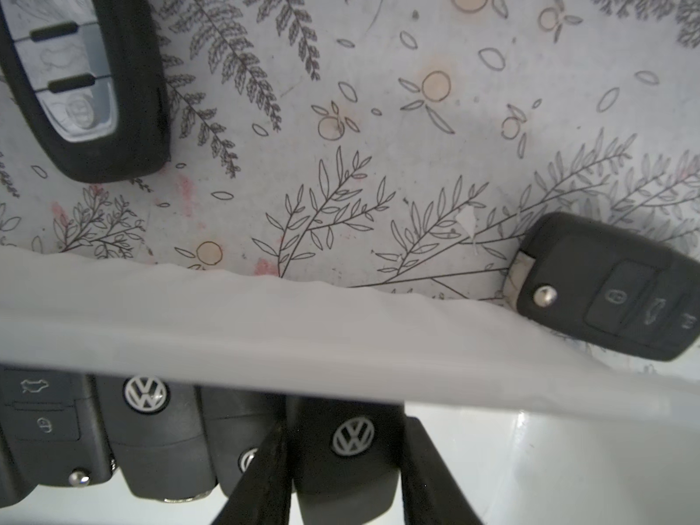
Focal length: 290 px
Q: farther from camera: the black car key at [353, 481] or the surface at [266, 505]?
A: black car key at [353, 481]
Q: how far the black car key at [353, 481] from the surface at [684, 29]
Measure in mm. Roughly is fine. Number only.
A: 158
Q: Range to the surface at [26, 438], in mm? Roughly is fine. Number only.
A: 90
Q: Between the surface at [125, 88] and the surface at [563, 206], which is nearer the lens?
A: surface at [125, 88]
